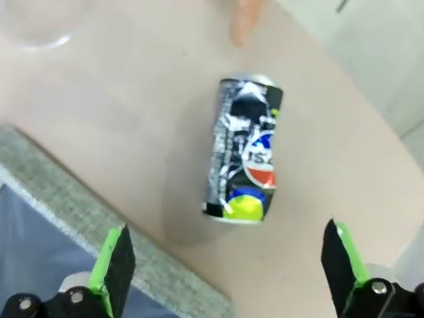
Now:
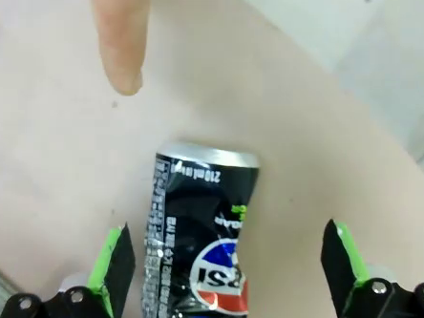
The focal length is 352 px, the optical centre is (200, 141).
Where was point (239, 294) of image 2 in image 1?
[272, 171]
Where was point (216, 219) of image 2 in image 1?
[261, 117]
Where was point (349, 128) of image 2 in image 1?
[331, 82]
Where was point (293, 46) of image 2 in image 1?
[298, 28]
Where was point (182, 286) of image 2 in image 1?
[237, 164]
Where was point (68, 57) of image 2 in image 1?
[151, 19]
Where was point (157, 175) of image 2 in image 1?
[225, 91]
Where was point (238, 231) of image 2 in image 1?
[274, 126]
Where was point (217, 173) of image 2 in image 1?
[261, 88]
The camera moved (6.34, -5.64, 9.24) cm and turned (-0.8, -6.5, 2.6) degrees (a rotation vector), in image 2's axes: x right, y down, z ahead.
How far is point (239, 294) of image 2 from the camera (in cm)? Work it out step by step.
Same point in image 1: (272, 171)
Lens distortion: too large to triangulate
Depth by eye ≈ 15.5 cm
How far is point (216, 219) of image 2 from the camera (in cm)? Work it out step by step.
Same point in image 1: (261, 117)
Lens distortion: small
Corrected for the turn = (261, 117) rotated by (0.8, 6.5, -2.6) degrees = (302, 108)
Disparity in y = 108 - 219 = -111 px
Pixels from centre = 108 - 141 = -33 px
Depth = (focal length * move down - pixels from centre * move ahead) / disparity = (352 * (-5.64) - (-33) * 9.24) / (-111) = (-1985.28 - (-304.92)) / (-111) = -1680.36 / (-111) = 15.1 cm
